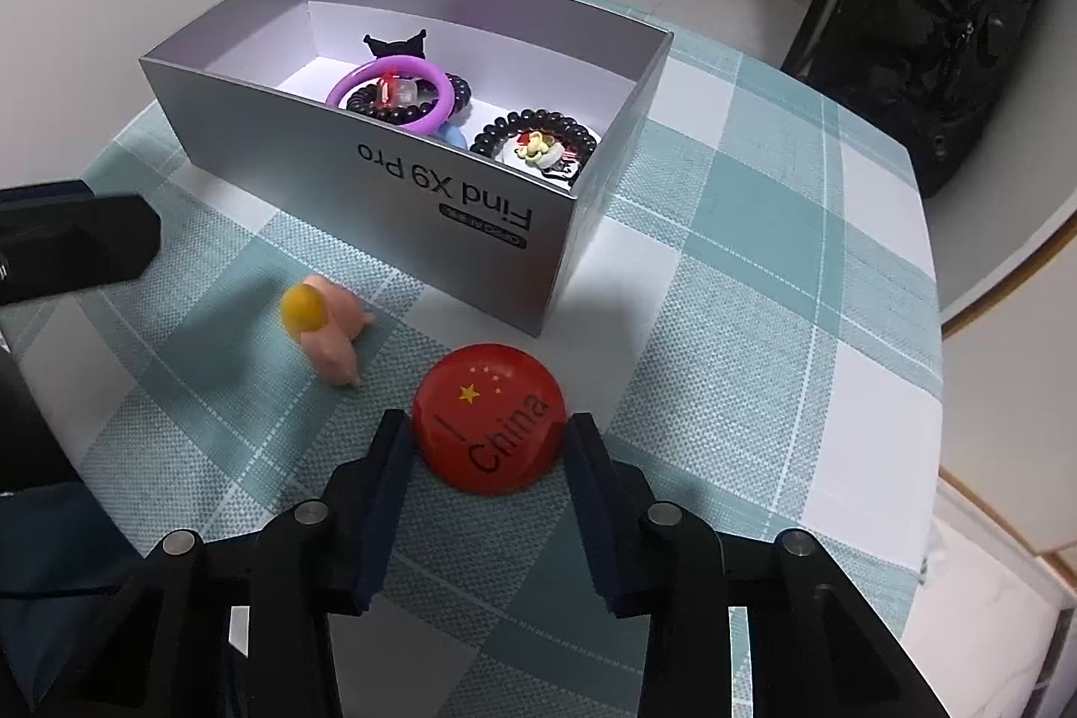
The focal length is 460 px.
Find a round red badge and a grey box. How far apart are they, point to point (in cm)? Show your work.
Round red badge: at (488, 410), depth ≈ 12.0 cm
Grey box: at (239, 82), depth ≈ 10.8 cm
Offset in the image plane ≈ 11.7 cm
Depth offset = 12.0 − 10.8 = 1.2 cm
Straight-line distance = √(offset in the image plane² + depth offset²) = √(11.7² + 1.2²) = 11.8 cm
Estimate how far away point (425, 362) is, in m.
0.136
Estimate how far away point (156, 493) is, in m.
0.109
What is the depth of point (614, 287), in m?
0.150
